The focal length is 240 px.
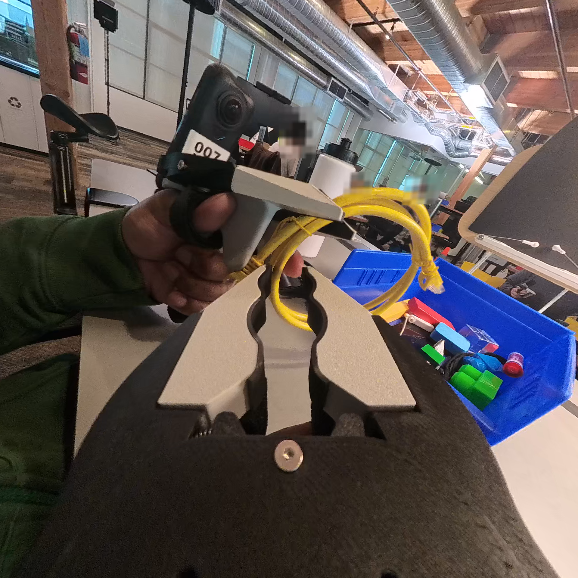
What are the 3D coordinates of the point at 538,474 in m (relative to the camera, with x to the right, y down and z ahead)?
(0.245, 0.182, 0.238)

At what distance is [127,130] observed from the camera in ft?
15.42

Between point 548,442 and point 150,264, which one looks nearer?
point 150,264

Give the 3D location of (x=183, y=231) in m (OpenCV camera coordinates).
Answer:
(-0.070, -0.038, 0.160)

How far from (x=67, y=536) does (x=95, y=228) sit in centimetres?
20.8

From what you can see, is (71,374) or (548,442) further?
(548,442)

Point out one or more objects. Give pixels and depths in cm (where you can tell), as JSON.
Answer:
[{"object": "white bottle", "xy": [331, 175], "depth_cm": 42.6}, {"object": "cable", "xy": [416, 225]}]

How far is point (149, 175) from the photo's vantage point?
0.58m

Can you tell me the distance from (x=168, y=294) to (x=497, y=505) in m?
0.20

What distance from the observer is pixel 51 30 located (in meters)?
1.77

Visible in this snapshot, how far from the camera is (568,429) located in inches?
12.66

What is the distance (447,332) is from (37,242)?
0.49 meters

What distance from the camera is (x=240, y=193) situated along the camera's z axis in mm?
134

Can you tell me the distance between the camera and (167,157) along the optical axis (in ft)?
0.55

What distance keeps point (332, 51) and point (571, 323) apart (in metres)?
5.83

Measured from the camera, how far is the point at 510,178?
54.1 cm

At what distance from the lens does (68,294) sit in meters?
0.19
